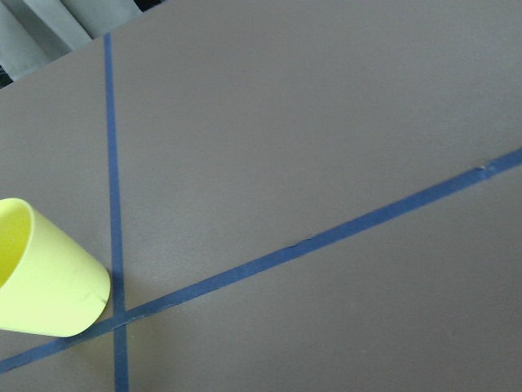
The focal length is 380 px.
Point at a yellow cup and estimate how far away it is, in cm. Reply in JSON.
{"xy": [55, 287], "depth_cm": 25.7}
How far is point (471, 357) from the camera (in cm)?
21.1
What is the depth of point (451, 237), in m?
0.25
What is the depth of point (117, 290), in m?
0.31
